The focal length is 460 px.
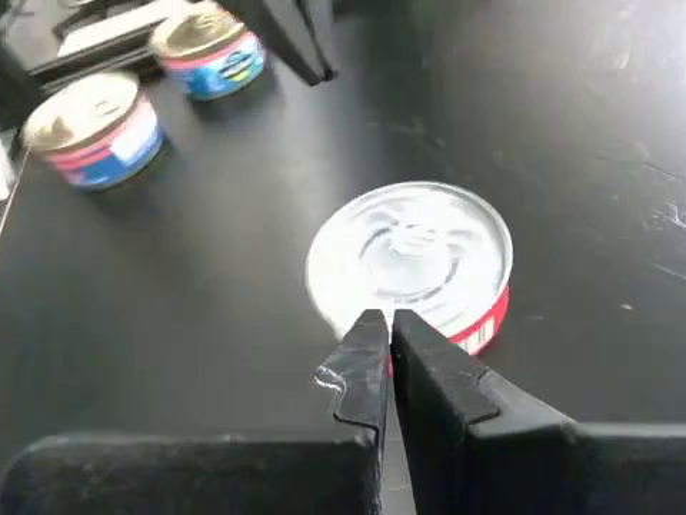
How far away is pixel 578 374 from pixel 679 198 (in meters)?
0.109

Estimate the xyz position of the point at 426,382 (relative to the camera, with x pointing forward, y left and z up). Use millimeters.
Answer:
(74, -13, -20)

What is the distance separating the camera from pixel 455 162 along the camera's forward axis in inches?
10.75

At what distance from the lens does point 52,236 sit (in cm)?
32.7

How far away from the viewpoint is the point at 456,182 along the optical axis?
0.864 ft

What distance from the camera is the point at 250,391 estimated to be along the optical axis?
0.713 ft

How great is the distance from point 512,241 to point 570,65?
152mm

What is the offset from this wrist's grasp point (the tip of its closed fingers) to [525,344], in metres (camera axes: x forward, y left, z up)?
(0.089, -0.066, -0.020)

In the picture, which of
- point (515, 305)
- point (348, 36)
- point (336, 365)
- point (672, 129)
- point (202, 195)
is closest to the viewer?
point (336, 365)

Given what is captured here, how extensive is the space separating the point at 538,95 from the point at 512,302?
154 mm

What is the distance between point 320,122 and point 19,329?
231 millimetres

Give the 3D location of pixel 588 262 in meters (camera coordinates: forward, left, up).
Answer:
(0.214, -0.114, -0.002)

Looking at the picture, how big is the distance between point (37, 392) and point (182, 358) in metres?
0.083

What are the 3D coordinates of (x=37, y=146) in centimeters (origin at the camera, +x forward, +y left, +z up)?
(32.2, 21.1, 7.7)

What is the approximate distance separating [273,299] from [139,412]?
3.29 inches

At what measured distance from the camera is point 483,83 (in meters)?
0.311

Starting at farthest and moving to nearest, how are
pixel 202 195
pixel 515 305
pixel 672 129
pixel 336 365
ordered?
pixel 202 195 > pixel 672 129 > pixel 515 305 > pixel 336 365

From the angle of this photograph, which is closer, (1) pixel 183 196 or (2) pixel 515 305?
(2) pixel 515 305

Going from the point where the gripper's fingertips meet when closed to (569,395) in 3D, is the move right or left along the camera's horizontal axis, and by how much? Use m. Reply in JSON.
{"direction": "right", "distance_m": 0.077}

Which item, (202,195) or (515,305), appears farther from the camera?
(202,195)

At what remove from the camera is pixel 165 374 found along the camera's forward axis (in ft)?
0.770

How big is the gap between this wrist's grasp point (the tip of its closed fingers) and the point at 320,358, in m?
0.115

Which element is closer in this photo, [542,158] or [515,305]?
[515,305]

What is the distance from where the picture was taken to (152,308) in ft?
0.863

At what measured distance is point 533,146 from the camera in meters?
0.265

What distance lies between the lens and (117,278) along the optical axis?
0.934ft

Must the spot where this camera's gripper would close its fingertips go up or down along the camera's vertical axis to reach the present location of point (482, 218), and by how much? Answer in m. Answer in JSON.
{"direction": "up", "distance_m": 0.033}
